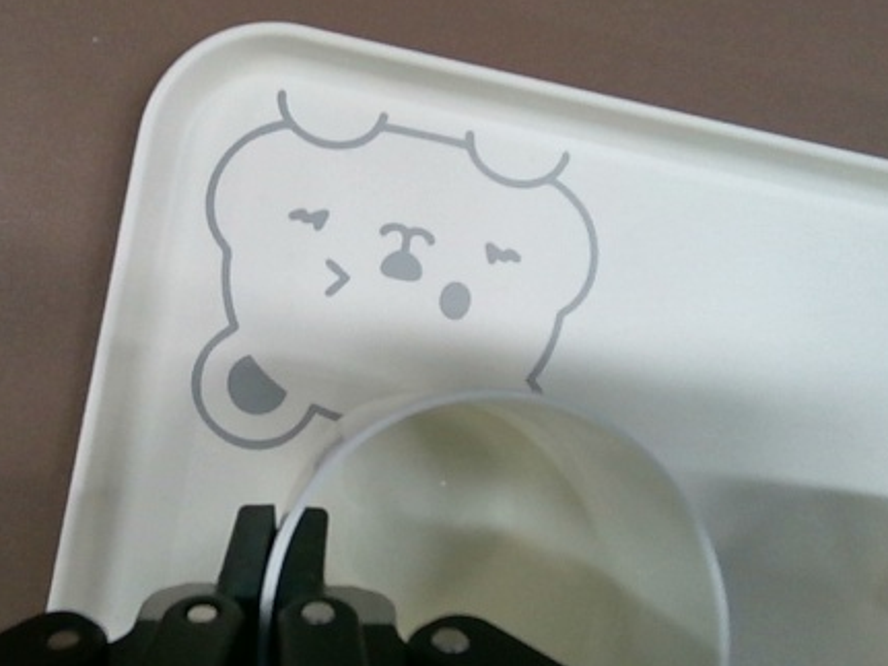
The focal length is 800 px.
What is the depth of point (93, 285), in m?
0.198
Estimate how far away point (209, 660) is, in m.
0.106
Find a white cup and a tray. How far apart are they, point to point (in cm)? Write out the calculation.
White cup: at (491, 504), depth: about 20.1 cm
Tray: at (361, 221), depth: about 20.3 cm
Difference in the image plane: about 7.8 cm
Depth difference = 20.3 - 20.1 = 0.2 cm
Straight-line distance = sqrt(difference in the image plane^2 + depth difference^2) = sqrt(7.8^2 + 0.2^2) = 7.8 cm
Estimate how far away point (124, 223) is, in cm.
18.9
